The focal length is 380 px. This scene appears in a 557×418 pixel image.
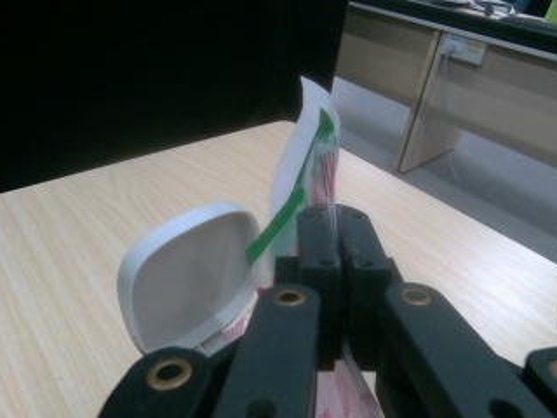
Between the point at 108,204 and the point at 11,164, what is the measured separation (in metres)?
0.360

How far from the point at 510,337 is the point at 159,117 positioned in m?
0.775

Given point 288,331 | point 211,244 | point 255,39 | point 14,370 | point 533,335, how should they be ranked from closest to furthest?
point 288,331, point 211,244, point 14,370, point 533,335, point 255,39

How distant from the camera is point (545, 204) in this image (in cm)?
193.6

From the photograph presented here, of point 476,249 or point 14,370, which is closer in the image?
point 14,370

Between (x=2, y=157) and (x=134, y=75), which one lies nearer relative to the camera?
(x=2, y=157)

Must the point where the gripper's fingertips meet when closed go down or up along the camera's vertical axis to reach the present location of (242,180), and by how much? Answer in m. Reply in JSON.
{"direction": "up", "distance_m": 0.046}

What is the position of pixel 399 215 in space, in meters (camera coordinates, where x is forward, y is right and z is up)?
(0.505, 0.164, -0.008)

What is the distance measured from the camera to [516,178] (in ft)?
6.970

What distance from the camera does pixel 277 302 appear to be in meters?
0.069

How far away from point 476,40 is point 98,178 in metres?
1.549

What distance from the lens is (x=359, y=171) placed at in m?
0.588

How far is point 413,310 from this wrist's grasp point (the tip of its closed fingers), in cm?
5.0

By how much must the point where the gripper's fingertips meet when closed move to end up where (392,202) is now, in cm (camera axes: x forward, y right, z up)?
(41.5, 14.8, 1.5)

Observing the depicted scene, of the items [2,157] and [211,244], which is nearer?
[211,244]

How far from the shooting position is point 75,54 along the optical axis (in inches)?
26.57

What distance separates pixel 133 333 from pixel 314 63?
1.153 m

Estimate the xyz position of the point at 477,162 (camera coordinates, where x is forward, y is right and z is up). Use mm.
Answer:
(2233, 1207, 279)

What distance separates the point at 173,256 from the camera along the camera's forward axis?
6.53 inches

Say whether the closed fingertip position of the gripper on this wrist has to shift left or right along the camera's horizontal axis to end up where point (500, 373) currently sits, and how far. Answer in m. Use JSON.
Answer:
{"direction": "right", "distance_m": 0.017}

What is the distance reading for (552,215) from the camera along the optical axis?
1.863m

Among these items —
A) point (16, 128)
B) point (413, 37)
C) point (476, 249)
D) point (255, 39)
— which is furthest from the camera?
point (413, 37)

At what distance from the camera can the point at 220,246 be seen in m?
0.189

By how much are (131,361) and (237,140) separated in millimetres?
400

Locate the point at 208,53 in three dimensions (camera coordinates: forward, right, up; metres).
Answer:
(0.875, -0.161, 0.359)

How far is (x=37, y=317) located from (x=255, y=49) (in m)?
0.832

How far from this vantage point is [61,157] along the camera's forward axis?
0.743 meters
